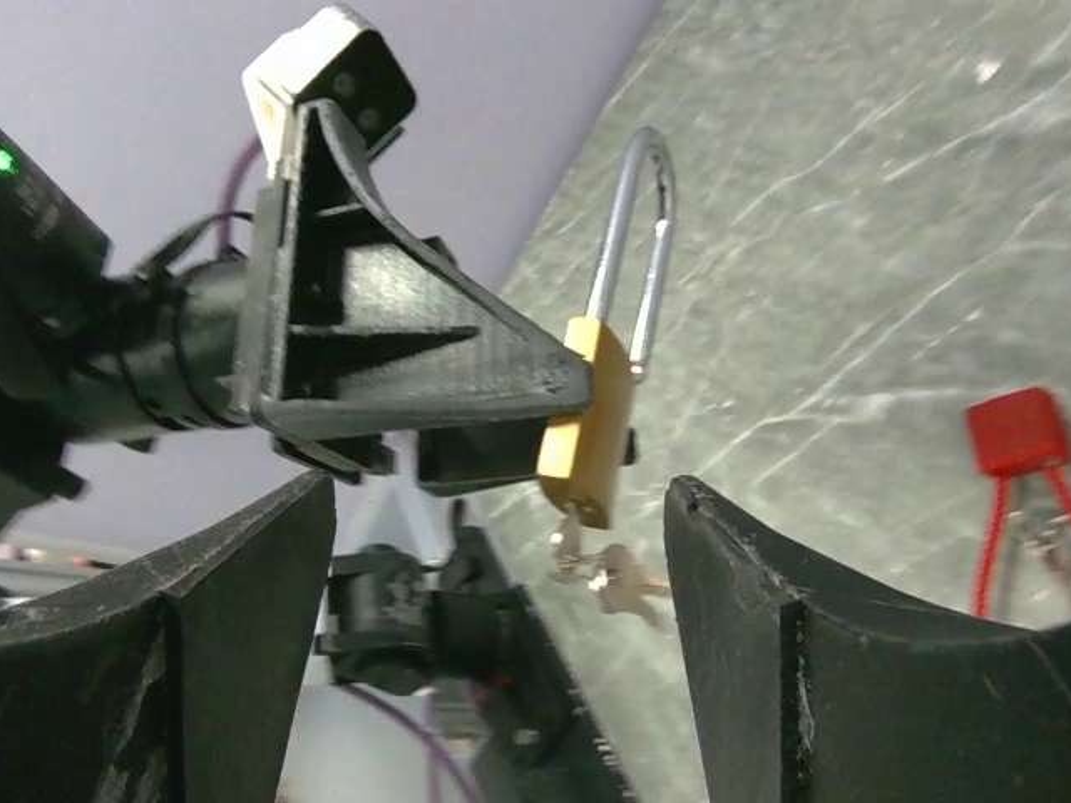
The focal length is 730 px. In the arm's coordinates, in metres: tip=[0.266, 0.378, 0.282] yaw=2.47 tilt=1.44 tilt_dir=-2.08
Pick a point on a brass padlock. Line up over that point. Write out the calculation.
Brass padlock: at (586, 439)
Spot straight below the gripper: (1041, 633)
Offset right in the image ~ -0.011 m
Offset up in the image ~ 0.025 m
Image right, in the arm's axes = (cos(yaw), sin(yaw)) = (cos(2.47), sin(2.47)) = (-0.783, 0.622)
Image up, in the arm's axes = (-sin(yaw), cos(yaw)) = (-0.622, -0.783)
Move = offset right * image right + offset up * image up = -0.011 * (-0.783, 0.622) + 0.025 * (-0.622, -0.783) = (-0.007, -0.026) m
New position = tip + move = (0.266, 0.378) + (-0.007, -0.026) = (0.259, 0.352) m
Distance to move = sqrt((-0.007)**2 + (-0.026)**2) = 0.027 m
Lined up before moving (within 0.02 m)? 0.027 >= 0.02, so no
